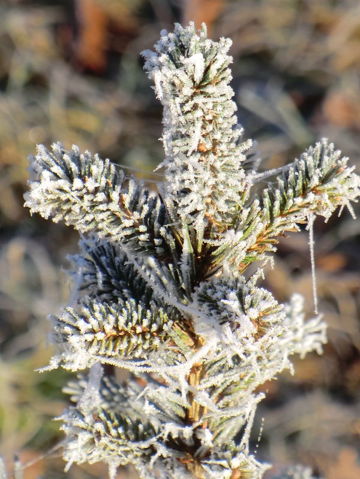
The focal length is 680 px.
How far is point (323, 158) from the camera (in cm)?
25.3
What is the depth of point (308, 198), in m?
0.250
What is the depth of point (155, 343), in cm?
25.8
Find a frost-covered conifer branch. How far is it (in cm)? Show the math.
Location: (198, 127)
Edge pixels: (184, 29), (200, 248)
Apparent size = sqrt((200 - 184)**2 + (248 - 29)**2) = 220 px
Physical size ~ 7.7 cm
Distance from the camera = focal length * physical size / apparent size = 680 * 7.7 / 220 = 23.8 cm
